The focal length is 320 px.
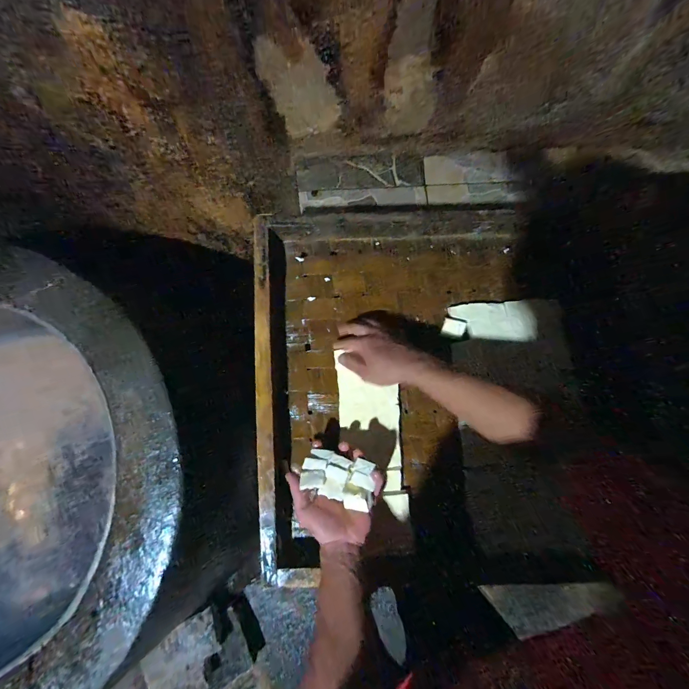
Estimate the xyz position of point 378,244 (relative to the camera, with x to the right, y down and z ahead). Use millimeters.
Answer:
(66, -191, 610)

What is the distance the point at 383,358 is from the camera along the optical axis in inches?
19.10

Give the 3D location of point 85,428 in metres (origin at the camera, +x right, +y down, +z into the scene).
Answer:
(-0.737, 0.239, 0.903)

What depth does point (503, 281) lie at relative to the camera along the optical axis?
58.0 centimetres

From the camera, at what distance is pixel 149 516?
0.614 m

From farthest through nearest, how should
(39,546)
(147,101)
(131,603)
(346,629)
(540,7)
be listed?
(39,546) > (147,101) > (131,603) > (540,7) > (346,629)

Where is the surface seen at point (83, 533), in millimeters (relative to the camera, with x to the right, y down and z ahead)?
(-690, 501, 840)

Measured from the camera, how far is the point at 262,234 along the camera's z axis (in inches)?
21.88

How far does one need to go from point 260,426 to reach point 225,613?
3.516 feet

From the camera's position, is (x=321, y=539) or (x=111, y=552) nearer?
(x=321, y=539)

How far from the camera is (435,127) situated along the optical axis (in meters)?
0.767

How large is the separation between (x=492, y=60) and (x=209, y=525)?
1181 mm

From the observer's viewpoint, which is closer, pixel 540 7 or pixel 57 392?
pixel 540 7

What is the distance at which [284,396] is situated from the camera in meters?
0.565

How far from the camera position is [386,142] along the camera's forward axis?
77.5cm

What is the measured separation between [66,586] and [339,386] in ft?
3.067

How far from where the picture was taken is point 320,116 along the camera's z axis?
727mm

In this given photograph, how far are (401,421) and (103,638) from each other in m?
0.693

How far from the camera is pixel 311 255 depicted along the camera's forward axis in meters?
0.613

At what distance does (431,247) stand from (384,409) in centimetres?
31.7

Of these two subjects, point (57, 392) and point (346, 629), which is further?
point (57, 392)

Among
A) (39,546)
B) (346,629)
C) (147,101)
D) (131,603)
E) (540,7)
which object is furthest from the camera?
(39,546)

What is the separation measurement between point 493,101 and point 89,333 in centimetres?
98.5
